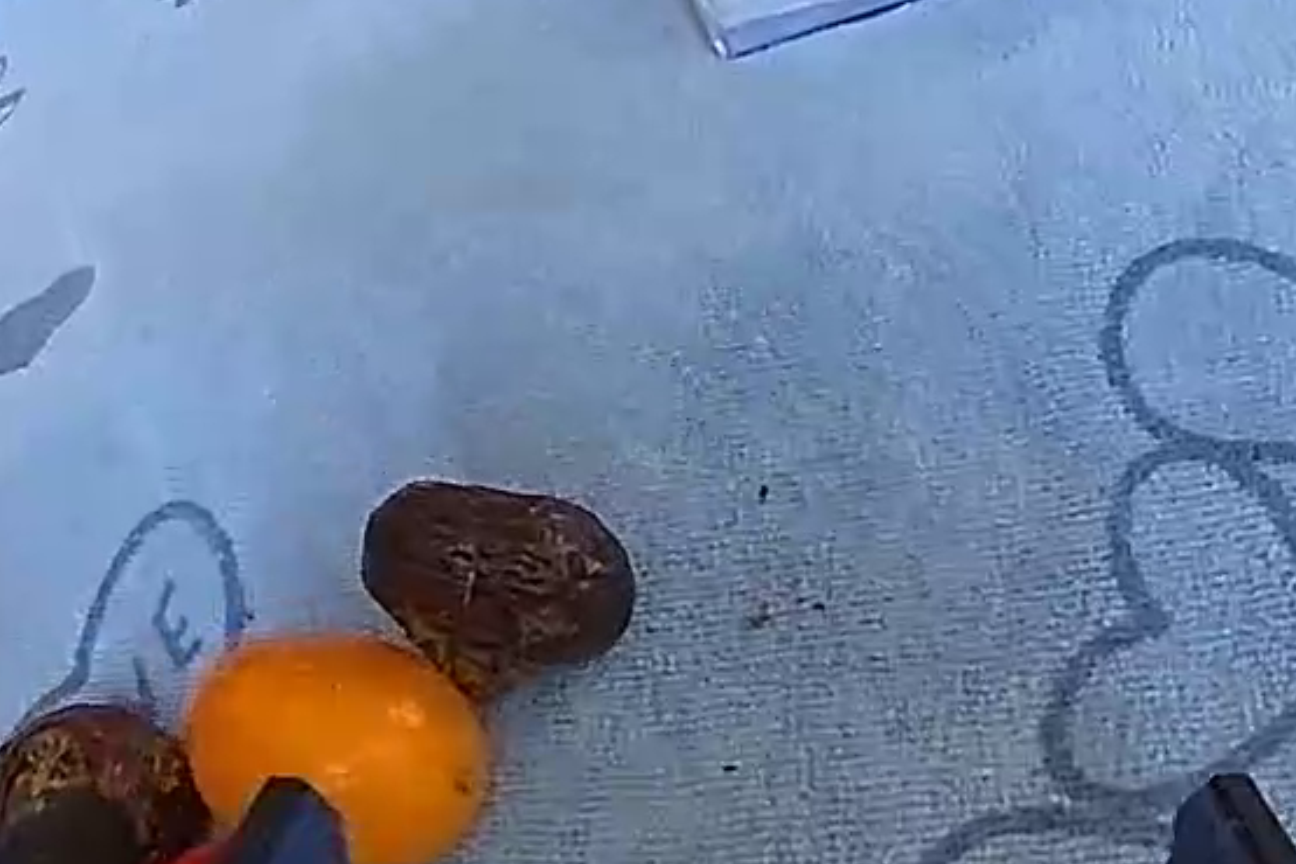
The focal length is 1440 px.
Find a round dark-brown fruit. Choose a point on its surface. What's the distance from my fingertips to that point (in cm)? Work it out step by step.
Where the fingertips would meet: pixel (755, 830), depth ~ 12.9 cm
Round dark-brown fruit: pixel (507, 584), depth ~ 19.7 cm
Ahead = object depth - fingertip depth = 19.7 - 12.9 = 6.8 cm
Right of the fingertips ~ -3.4 cm
Down from the fingertips ~ -1.6 cm
Total distance = sqrt(ahead**2 + right**2 + down**2) = sqrt(6.8**2 + (-3.4)**2 + (-1.6)**2) = 7.8 cm
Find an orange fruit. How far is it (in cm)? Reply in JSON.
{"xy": [365, 722], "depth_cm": 18.7}
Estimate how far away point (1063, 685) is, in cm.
18.7
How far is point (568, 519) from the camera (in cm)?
20.1
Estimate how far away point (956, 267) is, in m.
0.235
